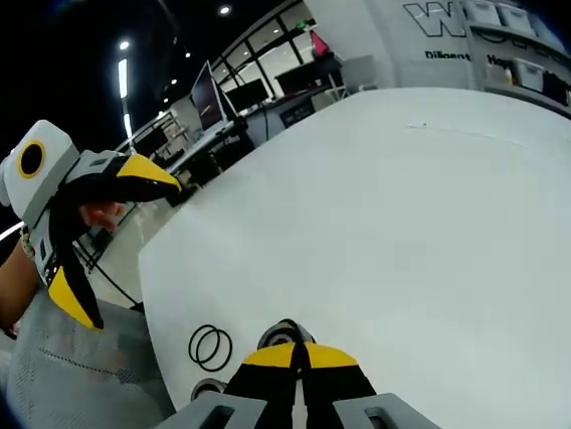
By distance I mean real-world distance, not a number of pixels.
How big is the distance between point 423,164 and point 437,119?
0.23 metres

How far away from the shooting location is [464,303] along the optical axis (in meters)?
0.10

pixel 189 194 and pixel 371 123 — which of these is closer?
pixel 371 123

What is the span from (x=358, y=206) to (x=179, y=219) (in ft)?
1.41

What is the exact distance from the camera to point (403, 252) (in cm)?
16.1

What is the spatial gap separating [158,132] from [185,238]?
3530 mm

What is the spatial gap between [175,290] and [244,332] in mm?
155

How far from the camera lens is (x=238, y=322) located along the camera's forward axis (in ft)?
0.58

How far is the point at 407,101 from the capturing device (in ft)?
1.75

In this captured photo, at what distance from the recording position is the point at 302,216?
0.27m

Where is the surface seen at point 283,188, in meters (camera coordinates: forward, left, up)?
(0.348, 0.003, 0.042)

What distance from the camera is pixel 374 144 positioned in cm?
35.0

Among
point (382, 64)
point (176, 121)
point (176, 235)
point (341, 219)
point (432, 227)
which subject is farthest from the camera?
point (176, 121)

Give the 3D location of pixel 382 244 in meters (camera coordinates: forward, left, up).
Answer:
(0.178, -0.088, -0.026)

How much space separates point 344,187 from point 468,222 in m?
0.17

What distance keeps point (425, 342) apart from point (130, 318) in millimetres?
381

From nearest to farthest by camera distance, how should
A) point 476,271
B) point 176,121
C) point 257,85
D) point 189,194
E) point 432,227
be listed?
point 476,271, point 432,227, point 257,85, point 189,194, point 176,121

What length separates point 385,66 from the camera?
1549 millimetres

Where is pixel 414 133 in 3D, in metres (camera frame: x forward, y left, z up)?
(0.330, -0.240, 0.162)

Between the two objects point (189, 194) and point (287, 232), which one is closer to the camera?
point (287, 232)

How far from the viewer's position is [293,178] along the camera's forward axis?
36.4cm

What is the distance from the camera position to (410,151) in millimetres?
285
